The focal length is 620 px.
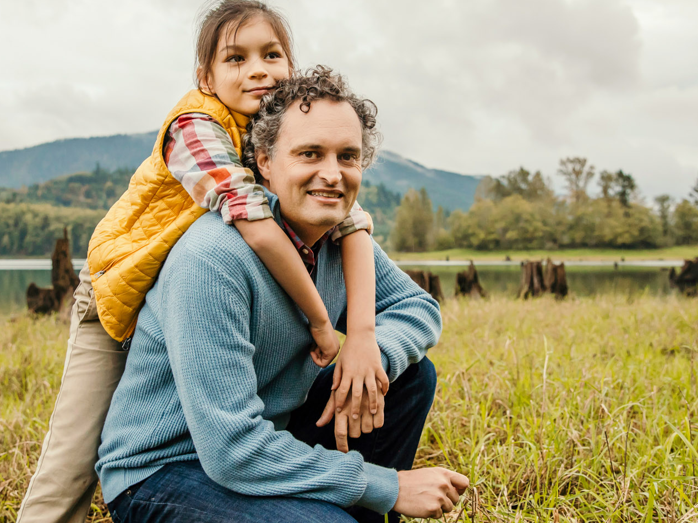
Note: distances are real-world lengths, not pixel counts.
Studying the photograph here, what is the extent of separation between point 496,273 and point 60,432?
30.8 metres

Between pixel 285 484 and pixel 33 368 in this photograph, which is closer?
pixel 285 484

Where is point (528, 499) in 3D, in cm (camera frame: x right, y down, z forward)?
(61, 82, 221)

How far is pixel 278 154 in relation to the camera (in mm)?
1780

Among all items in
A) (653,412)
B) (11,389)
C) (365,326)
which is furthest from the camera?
(11,389)

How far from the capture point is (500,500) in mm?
2204

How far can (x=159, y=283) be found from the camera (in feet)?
5.61

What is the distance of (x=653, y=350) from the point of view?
451 cm

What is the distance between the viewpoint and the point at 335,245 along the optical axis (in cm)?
206

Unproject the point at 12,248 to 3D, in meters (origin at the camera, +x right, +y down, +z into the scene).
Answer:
(-36.30, -1.45, 63.59)

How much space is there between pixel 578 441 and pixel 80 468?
6.14 ft

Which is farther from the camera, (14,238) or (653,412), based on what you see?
(14,238)

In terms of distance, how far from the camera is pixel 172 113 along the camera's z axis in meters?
1.95

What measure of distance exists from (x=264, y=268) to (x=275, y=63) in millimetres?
813

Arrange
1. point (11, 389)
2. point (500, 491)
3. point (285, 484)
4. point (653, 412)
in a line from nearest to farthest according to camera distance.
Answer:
1. point (285, 484)
2. point (500, 491)
3. point (653, 412)
4. point (11, 389)

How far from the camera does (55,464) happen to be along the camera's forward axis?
1.85m

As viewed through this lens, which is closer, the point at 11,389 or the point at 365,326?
the point at 365,326

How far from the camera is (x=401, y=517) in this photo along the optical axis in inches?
82.9

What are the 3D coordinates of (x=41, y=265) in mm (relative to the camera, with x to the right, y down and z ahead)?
(-28401, 339, 54627)

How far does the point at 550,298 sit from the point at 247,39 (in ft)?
29.3

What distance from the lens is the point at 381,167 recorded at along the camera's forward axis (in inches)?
97.1

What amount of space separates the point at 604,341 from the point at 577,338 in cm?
27

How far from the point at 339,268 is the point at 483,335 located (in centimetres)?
376
